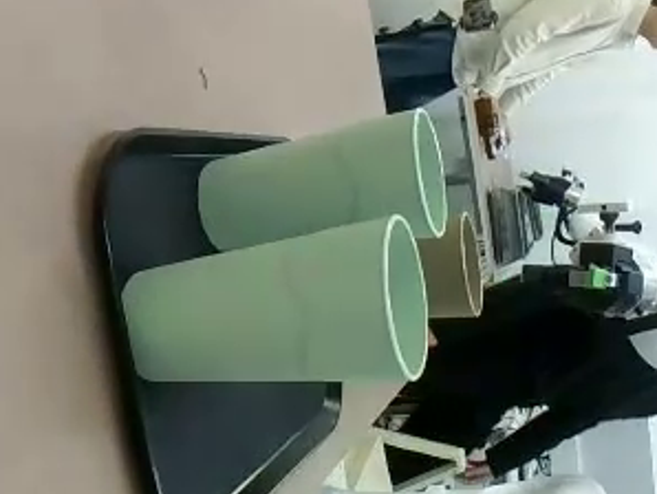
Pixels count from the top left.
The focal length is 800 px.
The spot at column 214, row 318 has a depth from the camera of 39.6cm.
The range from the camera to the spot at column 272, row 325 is 38.5cm.
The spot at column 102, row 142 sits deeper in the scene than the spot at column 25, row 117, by 6.9cm.
